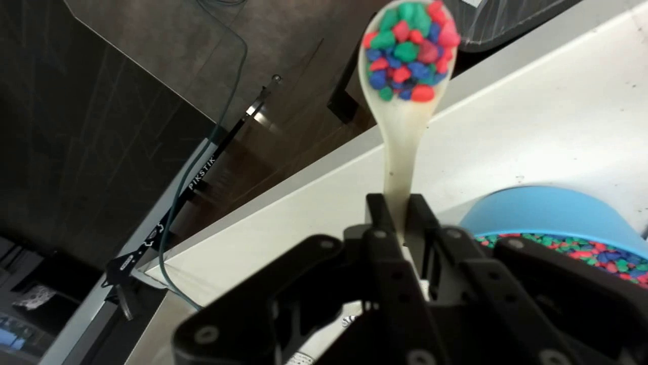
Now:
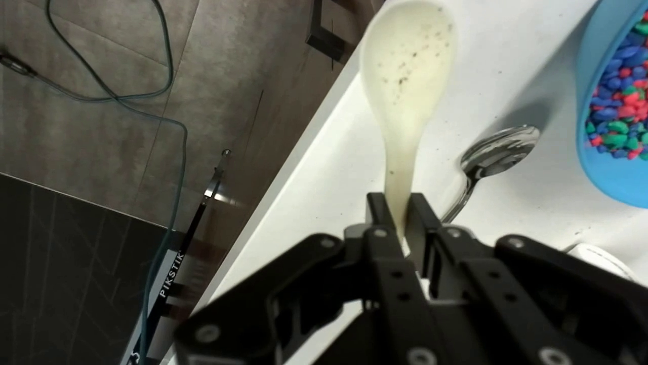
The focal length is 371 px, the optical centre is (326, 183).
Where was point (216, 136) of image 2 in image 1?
[272, 59]
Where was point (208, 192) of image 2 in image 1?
[251, 109]
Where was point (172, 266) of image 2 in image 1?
[203, 166]
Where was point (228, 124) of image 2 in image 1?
[286, 52]
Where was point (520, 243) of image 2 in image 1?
on the gripper
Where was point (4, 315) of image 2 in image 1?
[64, 136]
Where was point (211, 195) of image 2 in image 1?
[252, 113]
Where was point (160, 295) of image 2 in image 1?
[189, 186]
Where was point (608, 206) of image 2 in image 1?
hidden
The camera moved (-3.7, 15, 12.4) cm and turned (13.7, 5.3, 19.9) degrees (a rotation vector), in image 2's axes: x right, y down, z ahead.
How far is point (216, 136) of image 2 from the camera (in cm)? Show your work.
Same point in image 1: (272, 59)
Lens distortion: small
Corrected for the turn = (272, 59) rotated by (-13.7, -5.3, -19.9) degrees = (217, 179)
Disparity in y = 179 - 136 = 43 px
Pixels from centre = 179 - 183 = -4 px
Depth = (focal length * move down - pixels from centre * move ahead) / disparity = (371 * 15 - (-4) * 12.4) / 43 = (5565 - (-49.6)) / 43 = 5614.6 / 43 = 130.6 cm
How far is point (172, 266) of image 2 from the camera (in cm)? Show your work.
Same point in image 1: (203, 166)
Lens distortion: small
Corrected for the turn = (203, 166) rotated by (-13.7, -5.3, -19.9) degrees = (177, 308)
Disparity in y = 308 - 266 = 42 px
Pixels from centre = 308 - 183 = 125 px
Depth = (focal length * move down - pixels from centre * move ahead) / disparity = (371 * 15 - 125 * 12.4) / 42 = (5565 - 1550) / 42 = 4015 / 42 = 95.6 cm
